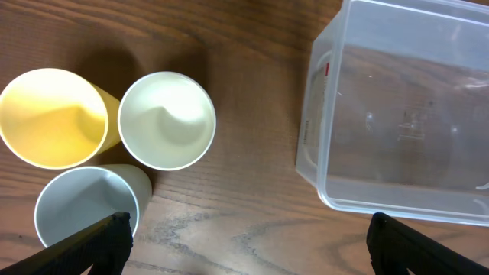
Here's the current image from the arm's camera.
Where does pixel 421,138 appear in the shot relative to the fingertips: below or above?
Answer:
Above.
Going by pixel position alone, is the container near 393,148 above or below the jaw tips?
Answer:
Above.
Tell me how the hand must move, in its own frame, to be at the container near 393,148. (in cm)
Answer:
18.5cm to the right, 7.7cm down, 20.3cm forward.
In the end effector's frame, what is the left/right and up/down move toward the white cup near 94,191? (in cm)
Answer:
15.7cm to the left, 9.0cm down.
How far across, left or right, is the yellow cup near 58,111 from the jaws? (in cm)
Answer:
18.0cm to the left.
